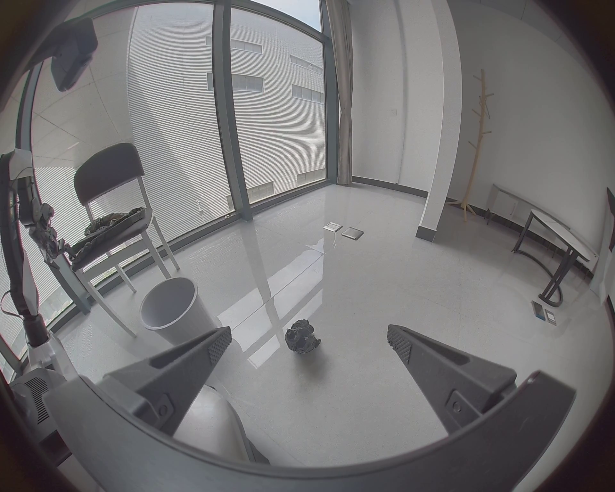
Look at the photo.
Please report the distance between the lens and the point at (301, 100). 1.52 m
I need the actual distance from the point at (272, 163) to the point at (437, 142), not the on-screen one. 1.97 m
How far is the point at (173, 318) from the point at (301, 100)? 2.24 m
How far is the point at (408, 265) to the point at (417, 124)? 1.90 m
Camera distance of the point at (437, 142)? 1.46 m
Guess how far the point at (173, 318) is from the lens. 0.52 m
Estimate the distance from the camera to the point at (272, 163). 1.58 m
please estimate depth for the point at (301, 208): 1.60 m
